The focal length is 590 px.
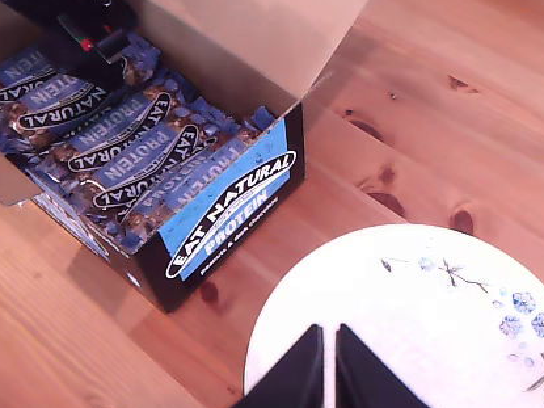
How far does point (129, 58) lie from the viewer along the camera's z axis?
0.484 metres

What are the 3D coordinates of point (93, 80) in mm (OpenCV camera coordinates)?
(-121, -84, 420)

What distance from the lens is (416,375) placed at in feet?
1.162

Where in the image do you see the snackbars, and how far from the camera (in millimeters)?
[116,151], 449 millimeters

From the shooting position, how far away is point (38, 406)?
37.1 centimetres

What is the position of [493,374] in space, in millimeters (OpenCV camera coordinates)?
(134, 103, 347)

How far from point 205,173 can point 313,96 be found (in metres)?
0.136

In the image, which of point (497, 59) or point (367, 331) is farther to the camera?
point (497, 59)

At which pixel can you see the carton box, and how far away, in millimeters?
(233, 209), 377 millimeters

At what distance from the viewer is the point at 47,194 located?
1.215 feet

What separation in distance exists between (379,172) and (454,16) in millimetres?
190

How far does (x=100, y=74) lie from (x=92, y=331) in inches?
6.81

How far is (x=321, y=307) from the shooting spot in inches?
14.69

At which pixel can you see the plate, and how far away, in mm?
(416, 295), 377 mm

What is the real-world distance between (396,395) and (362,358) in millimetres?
15

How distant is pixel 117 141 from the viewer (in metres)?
0.453

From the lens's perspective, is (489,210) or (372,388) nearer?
(372,388)

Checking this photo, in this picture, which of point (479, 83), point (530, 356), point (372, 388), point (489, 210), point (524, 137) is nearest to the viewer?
point (372, 388)

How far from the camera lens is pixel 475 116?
0.469 metres

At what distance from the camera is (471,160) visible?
0.445m
